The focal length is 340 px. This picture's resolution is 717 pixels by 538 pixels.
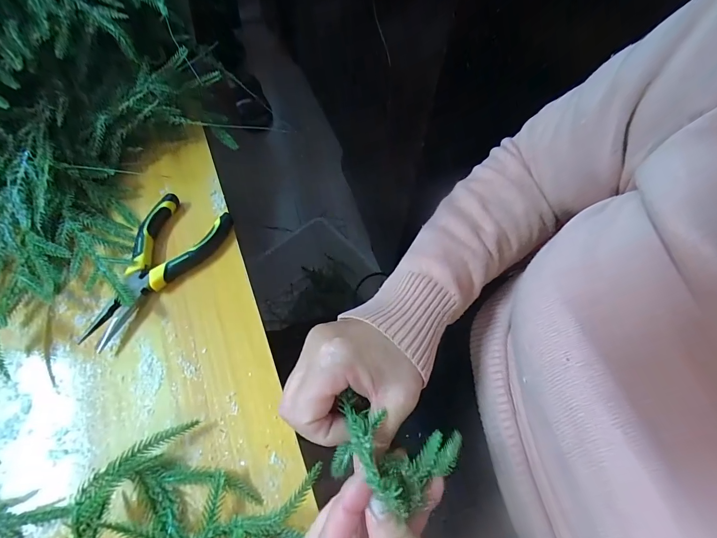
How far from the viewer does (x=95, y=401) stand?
26.8 cm

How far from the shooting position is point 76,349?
11.34 inches

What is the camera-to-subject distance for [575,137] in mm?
246

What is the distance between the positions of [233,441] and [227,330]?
89mm

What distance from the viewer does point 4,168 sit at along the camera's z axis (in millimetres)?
317

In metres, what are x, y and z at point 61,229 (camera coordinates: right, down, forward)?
(-0.276, -0.037, 0.321)

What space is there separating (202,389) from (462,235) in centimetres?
24.2

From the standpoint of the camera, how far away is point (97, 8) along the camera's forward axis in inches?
12.78

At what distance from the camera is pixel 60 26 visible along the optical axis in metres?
0.32

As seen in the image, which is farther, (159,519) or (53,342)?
(53,342)

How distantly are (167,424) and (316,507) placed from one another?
0.13m

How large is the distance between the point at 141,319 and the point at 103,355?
0.04 m

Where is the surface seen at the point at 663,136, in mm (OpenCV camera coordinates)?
(175, -76, 198)

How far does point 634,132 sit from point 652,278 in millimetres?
104

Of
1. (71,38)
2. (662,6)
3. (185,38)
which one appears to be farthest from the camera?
(662,6)

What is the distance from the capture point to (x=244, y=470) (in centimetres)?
25.0

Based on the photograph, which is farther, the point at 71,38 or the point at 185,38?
the point at 185,38

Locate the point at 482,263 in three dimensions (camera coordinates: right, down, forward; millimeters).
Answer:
(95, -4, 263)

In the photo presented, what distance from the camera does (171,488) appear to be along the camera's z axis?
238 mm

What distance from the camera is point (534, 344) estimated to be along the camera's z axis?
0.21m

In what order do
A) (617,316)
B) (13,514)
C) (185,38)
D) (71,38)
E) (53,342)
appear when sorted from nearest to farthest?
(617,316), (13,514), (53,342), (71,38), (185,38)

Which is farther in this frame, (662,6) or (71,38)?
(662,6)

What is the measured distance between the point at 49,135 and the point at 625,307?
479 mm
